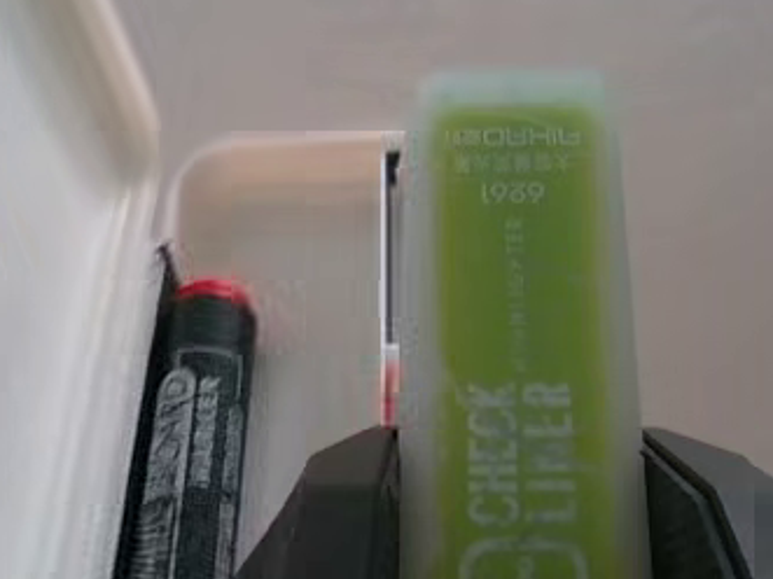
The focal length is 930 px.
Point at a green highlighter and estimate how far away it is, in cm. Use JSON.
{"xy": [519, 510], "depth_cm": 8.4}
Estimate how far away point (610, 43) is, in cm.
25.2
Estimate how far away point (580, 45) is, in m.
0.251
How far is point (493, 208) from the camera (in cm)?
9.7
